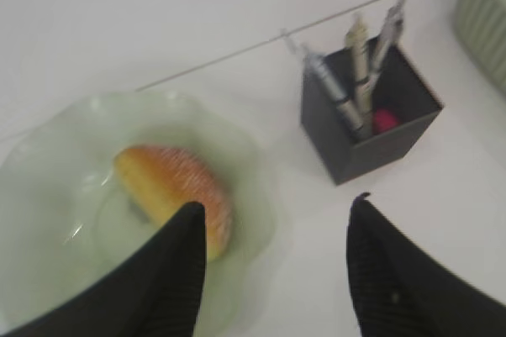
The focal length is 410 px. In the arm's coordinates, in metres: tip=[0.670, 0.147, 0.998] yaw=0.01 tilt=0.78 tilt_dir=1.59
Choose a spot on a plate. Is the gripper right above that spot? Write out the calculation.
Plate: pixel (71, 223)
Spot straight below the gripper: (274, 276)
Gap right in the picture ≈ -0.173 m
Gap up in the picture ≈ 0.041 m
Picture right, in the arm's axes = (cos(yaw), sin(yaw)) = (cos(0.01), sin(0.01)) = (1.000, 0.010)
Picture up, in the arm's axes = (-sin(yaw), cos(yaw)) = (-0.010, 1.000)
Move = gap right · picture right + gap up · picture up = -0.173 · (1.000, 0.010) + 0.041 · (-0.010, 1.000) = (-0.173, 0.039) m
New position = tip + move = (0.670, 0.147) + (-0.173, 0.039) = (0.497, 0.186) m
Distance to move = √((-0.173)² + 0.039²) = 0.177 m
Lined up (within 0.02 m)? 0.177 ≥ 0.02, so no
